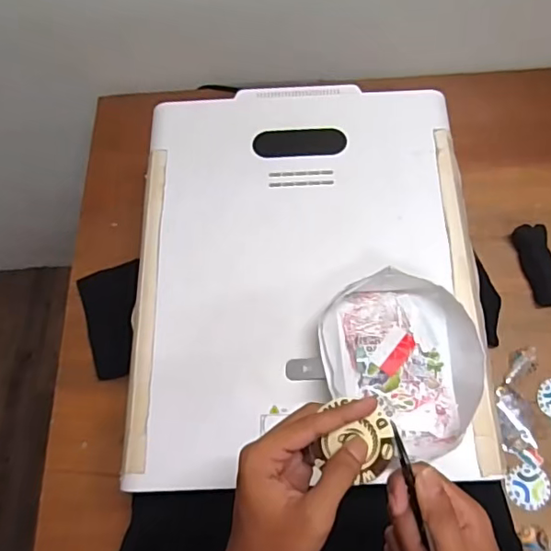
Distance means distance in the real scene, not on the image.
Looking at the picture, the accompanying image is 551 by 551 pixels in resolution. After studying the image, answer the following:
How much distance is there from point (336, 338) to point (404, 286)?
0.312 feet

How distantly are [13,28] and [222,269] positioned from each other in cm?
143.7

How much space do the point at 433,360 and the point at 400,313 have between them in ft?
0.209

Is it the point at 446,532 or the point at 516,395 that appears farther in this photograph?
the point at 516,395

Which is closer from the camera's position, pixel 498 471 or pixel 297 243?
pixel 498 471

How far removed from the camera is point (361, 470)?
0.370 metres

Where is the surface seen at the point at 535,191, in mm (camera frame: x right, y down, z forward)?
(420, -135, 847)

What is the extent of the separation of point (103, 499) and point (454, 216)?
1.932ft

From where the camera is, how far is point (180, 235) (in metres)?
0.669

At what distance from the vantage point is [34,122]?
5.874ft

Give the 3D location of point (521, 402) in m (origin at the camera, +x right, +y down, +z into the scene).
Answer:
(0.336, 0.174, 0.718)

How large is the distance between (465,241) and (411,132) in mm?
164

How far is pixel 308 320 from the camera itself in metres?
0.618

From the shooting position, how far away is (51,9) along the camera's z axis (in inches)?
66.37

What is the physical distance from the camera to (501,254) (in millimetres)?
802

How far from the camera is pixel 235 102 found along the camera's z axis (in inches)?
29.45

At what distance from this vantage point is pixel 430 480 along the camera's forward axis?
1.190 feet

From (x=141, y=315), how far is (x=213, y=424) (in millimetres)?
159

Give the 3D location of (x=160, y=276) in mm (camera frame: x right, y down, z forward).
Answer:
(-138, 1, 651)

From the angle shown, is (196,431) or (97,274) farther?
(97,274)

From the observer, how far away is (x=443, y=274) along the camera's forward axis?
0.625 metres

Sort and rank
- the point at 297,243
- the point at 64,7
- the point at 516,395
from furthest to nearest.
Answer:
the point at 64,7 > the point at 516,395 > the point at 297,243

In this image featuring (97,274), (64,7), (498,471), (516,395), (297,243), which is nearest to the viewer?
(498,471)
